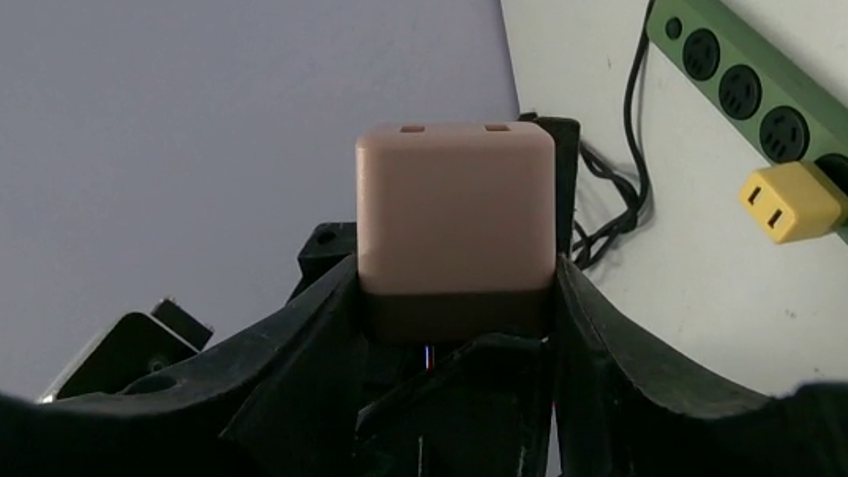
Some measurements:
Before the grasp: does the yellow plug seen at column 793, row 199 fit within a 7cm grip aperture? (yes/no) Yes
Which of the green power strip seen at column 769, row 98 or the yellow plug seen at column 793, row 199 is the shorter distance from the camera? The yellow plug is closest.
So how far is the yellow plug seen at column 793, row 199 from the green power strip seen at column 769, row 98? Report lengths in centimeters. 8.8cm
